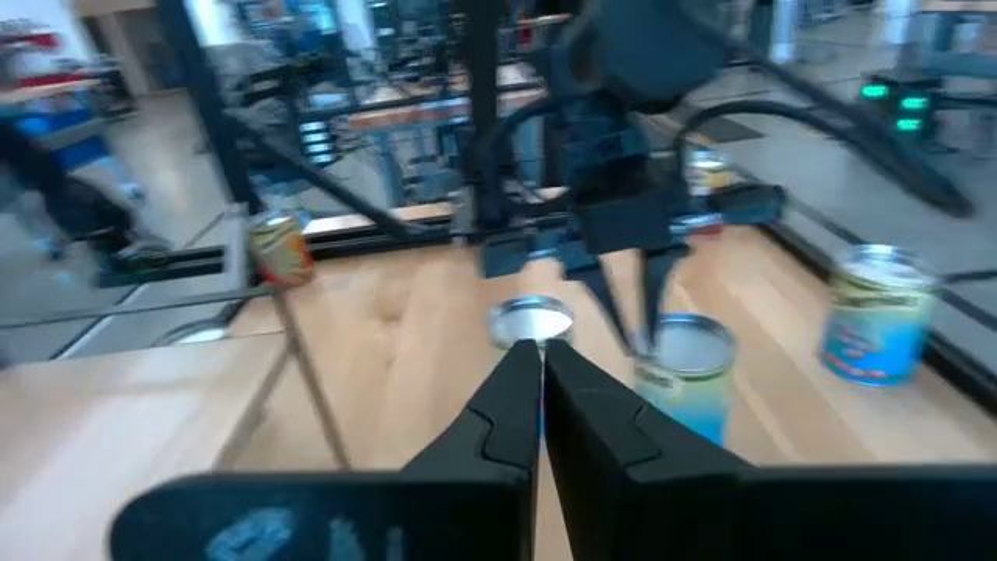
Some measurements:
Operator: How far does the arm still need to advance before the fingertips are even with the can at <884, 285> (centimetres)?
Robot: 26.2 centimetres
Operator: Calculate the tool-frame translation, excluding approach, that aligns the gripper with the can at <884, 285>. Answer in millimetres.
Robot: 281 millimetres right, 84 millimetres down
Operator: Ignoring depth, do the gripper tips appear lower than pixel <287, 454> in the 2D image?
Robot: no
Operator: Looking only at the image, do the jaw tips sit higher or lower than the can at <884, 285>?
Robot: lower
